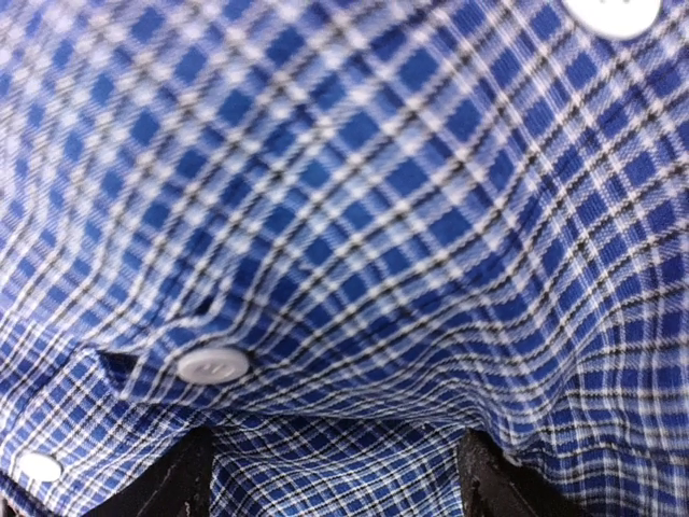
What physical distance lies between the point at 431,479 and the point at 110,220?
108 millimetres

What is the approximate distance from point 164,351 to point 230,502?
62 millimetres

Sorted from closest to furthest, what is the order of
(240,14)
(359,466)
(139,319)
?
(240,14) → (139,319) → (359,466)

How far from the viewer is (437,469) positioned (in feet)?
0.316

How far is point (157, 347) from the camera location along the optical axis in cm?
6.3

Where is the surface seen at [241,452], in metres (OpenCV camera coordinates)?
(-0.026, 0.053, 0.090)

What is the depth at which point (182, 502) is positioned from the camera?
0.232 ft

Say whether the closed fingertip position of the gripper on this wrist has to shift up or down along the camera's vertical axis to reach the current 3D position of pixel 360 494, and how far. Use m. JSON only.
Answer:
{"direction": "down", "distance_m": 0.018}

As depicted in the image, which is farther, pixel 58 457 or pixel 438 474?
pixel 438 474

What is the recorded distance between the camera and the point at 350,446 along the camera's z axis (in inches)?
3.65

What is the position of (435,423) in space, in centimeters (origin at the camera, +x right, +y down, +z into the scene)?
(2.8, 4.5, 9.2)

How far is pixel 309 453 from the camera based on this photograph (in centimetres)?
9.1

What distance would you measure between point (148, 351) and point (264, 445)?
45 mm

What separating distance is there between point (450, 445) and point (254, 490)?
0.059 m

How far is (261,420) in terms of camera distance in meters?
0.086

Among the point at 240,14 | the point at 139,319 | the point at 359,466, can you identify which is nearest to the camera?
the point at 240,14

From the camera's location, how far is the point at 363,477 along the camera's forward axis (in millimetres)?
95

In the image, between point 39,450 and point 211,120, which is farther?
point 39,450

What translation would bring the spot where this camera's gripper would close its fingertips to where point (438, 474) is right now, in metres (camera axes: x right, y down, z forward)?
(0.031, 0.013, 0.003)

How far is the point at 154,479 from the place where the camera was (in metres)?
0.063

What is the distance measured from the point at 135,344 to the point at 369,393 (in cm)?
5.1

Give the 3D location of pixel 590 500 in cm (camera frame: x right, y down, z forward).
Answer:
(4.7, 4.5, 4.7)

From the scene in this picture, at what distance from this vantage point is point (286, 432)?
3.49 inches

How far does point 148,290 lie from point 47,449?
0.218 ft

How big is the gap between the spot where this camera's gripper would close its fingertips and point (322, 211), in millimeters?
70

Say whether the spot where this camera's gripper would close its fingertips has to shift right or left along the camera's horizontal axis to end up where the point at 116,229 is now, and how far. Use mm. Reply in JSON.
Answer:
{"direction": "left", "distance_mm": 36}

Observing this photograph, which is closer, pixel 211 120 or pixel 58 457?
pixel 211 120
